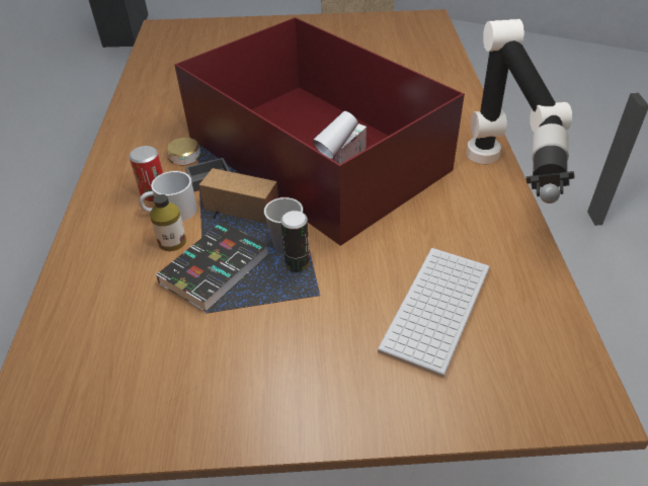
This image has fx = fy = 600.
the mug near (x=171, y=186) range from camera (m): 1.45
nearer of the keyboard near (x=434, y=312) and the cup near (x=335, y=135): keyboard
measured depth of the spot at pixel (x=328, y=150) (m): 1.50
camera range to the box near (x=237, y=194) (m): 1.37
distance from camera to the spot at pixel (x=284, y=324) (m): 1.18
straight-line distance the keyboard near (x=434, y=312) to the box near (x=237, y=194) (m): 0.52
